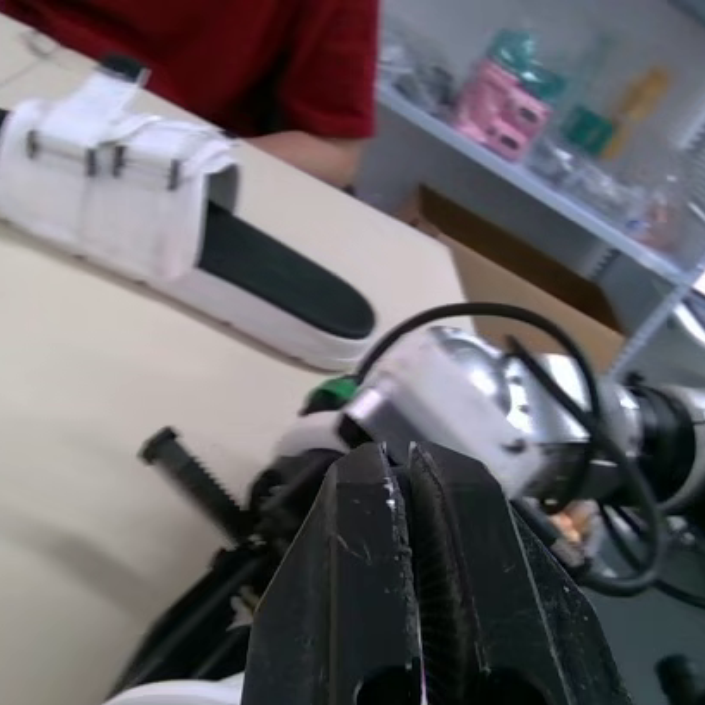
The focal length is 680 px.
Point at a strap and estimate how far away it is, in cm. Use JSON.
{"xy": [100, 180], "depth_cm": 33.0}
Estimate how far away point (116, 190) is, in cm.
33.4
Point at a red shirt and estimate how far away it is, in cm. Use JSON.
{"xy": [257, 68], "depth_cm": 77.5}
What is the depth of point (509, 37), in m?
1.310
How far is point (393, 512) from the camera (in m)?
0.074
